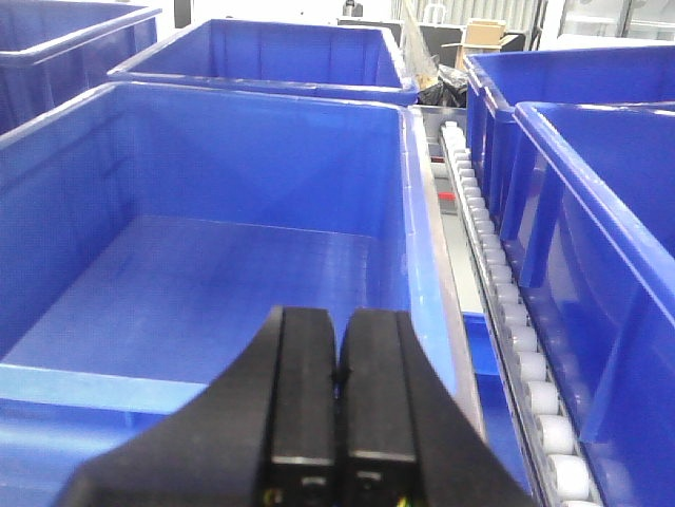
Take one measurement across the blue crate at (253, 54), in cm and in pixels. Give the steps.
Actual size ≈ 34.3 cm
Edge pixels: (154, 46), (403, 68)
Size in pixels = √((403 - 154)² + (68 - 46)²) = 250 px
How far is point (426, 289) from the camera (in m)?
0.262
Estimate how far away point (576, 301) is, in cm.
42.6
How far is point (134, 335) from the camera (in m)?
0.456
